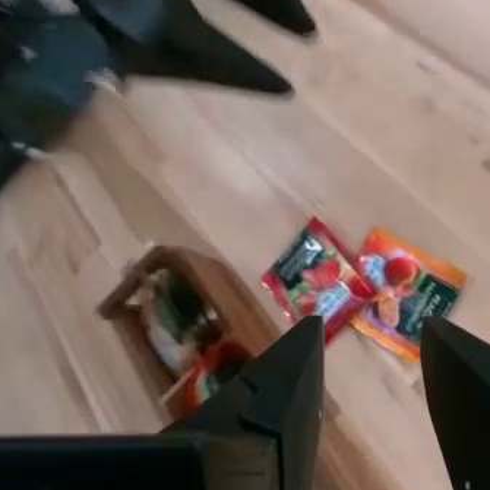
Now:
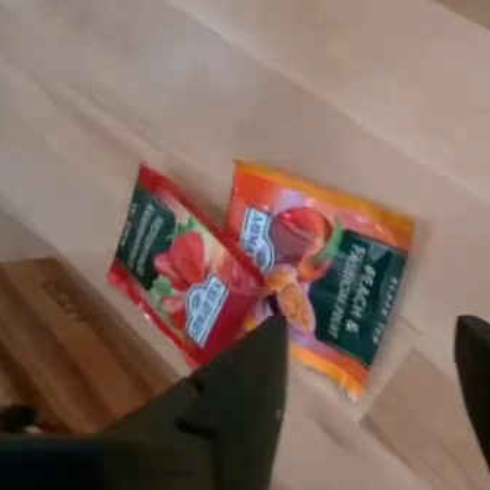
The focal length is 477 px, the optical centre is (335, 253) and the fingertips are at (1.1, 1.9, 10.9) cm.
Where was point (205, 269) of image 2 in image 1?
[337, 281]
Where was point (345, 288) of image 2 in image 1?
[421, 304]
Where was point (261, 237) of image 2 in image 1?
[377, 270]
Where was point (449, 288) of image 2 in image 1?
[478, 312]
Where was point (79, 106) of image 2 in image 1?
[275, 182]
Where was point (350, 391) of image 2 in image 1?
[409, 365]
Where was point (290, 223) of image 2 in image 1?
[397, 264]
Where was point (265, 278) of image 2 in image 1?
[376, 292]
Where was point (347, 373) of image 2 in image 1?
[411, 354]
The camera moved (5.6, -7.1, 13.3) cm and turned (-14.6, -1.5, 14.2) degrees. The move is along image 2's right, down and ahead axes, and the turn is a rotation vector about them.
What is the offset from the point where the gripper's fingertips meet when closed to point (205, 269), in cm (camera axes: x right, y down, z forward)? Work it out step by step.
Same point in image 1: (337, 281)
Lens distortion: small
With the camera's turn undone = (337, 281) rotated by (14.6, 1.5, -14.2) degrees = (341, 156)
Disparity in x = 341 - 205 = 136 px
Pixels from centre = 341 - 335 = 6 px
Depth = (focal length × move right - pixels from centre × move ahead) / disparity = (477 × 5.6 - 6 × 13.3) / 136 = (2671.2 - 79.8) / 136 = 2591.4 / 136 = 19.1 cm
Right of the camera = (x - centre x) × depth / focal length = (205 - 335) × 19.1 / 477 = -5.2 cm
Down from the camera = (y - centre y) × depth / focal length = (269 - 253) × 19.1 / 477 = 0.6 cm
From the fingertips = (right, down, depth) - fingertips = (-5.2, 0.6, 19.1) - (1.1, 1.9, 10.9) = (-6.3, -1.3, 8.2) cm
If I closed now, would that point be between the fingertips? no
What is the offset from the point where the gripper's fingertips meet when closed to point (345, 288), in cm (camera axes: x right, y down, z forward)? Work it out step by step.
Same point in image 1: (421, 304)
Lens distortion: small
With the camera's turn undone = (421, 304) rotated by (14.6, 1.5, -14.2) degrees = (430, 158)
Disparity in y = 158 - 288 = -130 px
Pixels from centre = 158 - 253 = -95 px
Depth = (focal length × move down - pixels from centre × move ahead) / disparity = (477 × (-7.1) - (-95) × 13.3) / (-130) = (-3386.7 - (-1263.5)) / (-130) = -2123.2 / (-130) = 16.3 cm
Right of the camera = (x - centre x) × depth / focal length = (345 - 335) × 16.3 / 477 = 0.3 cm
Down from the camera = (y - centre y) × depth / focal length = (288 - 253) × 16.3 / 477 = 1.2 cm
From the fingertips = (right, down, depth) - fingertips = (0.3, 1.2, 16.3) - (1.1, 1.9, 10.9) = (-0.8, -0.7, 5.4) cm
If I closed now, would that point be between the fingertips? no
